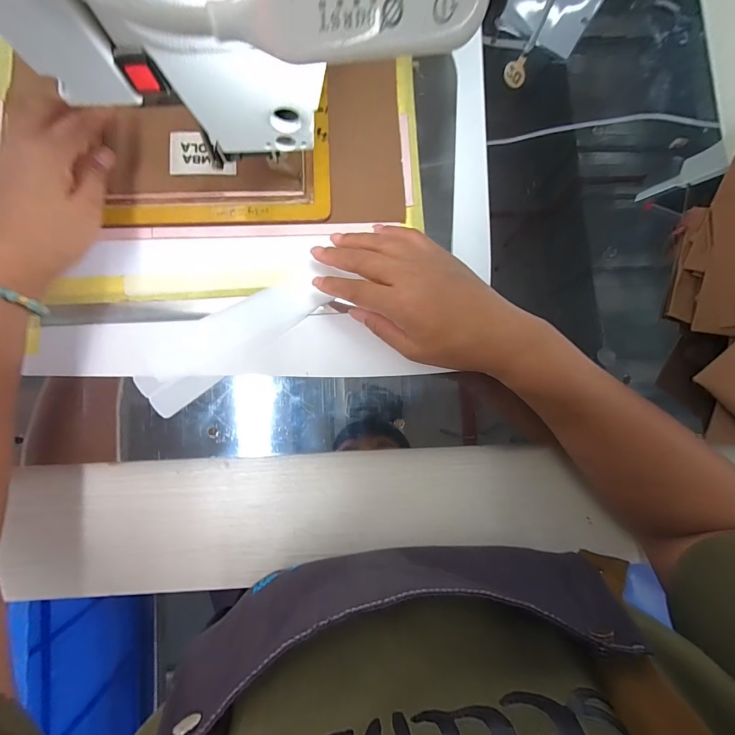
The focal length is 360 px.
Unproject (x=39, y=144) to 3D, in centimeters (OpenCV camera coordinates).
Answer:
(-22.8, -15.4, 25.1)

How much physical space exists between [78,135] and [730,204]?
53.6 cm

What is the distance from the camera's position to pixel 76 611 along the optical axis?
0.430 m

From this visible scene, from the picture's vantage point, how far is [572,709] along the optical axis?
0.530 feet

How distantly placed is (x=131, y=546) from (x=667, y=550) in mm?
422

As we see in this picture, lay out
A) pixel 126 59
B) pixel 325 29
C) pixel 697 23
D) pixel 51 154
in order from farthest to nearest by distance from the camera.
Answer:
pixel 697 23 > pixel 51 154 > pixel 126 59 > pixel 325 29

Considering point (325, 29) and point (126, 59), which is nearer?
point (325, 29)

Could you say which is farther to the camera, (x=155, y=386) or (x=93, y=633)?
(x=93, y=633)

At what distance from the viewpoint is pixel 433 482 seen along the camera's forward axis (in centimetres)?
32.1

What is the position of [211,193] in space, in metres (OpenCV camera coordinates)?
(-0.142, -0.159, 0.329)

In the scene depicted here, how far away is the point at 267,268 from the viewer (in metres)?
0.328

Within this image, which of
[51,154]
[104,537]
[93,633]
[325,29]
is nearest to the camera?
[325,29]

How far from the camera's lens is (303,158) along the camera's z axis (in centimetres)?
33.0

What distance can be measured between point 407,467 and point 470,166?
0.940ft

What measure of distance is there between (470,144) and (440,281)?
0.602ft

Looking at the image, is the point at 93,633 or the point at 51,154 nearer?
the point at 51,154

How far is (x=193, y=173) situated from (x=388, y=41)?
0.839 ft

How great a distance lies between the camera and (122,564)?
0.301m

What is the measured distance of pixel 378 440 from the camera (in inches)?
26.01

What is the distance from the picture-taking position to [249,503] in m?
0.317

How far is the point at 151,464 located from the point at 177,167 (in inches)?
10.43

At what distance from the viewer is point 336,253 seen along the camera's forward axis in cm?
28.8

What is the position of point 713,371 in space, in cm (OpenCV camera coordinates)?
(28.6, 0.3, 29.9)
